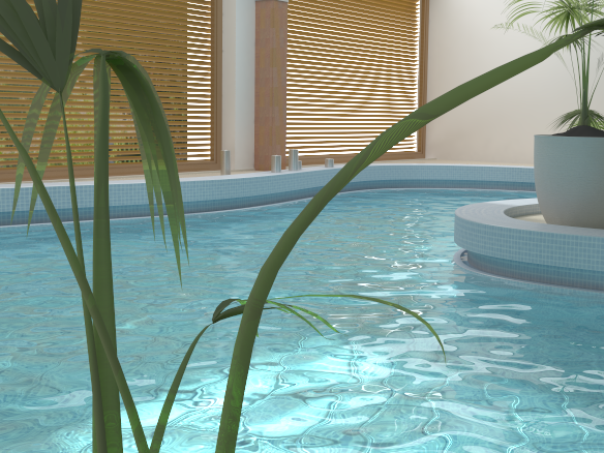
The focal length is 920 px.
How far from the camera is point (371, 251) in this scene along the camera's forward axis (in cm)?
682

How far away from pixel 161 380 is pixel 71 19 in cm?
323

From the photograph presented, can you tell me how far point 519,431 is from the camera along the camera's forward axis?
2.94 m

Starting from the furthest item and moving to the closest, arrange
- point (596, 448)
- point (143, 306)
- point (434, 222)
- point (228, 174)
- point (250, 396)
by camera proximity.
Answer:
1. point (228, 174)
2. point (434, 222)
3. point (143, 306)
4. point (250, 396)
5. point (596, 448)

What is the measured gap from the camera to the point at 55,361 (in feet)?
12.5

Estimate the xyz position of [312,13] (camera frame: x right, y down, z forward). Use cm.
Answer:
(16, -316, 1361)

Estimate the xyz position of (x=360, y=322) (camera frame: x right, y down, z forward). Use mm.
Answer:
(289, 470, 4509)

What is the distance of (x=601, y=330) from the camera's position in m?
4.35

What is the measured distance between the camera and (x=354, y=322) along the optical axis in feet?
14.8

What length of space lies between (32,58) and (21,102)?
996cm

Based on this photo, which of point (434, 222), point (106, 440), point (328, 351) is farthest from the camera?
point (434, 222)

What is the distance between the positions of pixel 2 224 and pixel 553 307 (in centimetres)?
511

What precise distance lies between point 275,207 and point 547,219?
4.34 meters

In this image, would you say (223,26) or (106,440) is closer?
(106,440)

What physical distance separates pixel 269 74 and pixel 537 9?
5.37 m

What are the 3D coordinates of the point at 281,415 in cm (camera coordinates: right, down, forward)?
(-7, 64, 312)

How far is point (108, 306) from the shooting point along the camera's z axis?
362 millimetres

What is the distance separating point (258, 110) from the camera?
39.5 feet

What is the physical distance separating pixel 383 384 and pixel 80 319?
1.76 metres

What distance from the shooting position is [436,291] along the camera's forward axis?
531 centimetres

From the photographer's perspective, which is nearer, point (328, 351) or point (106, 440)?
point (106, 440)

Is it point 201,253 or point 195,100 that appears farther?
point 195,100

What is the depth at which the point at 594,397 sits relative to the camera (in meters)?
3.30
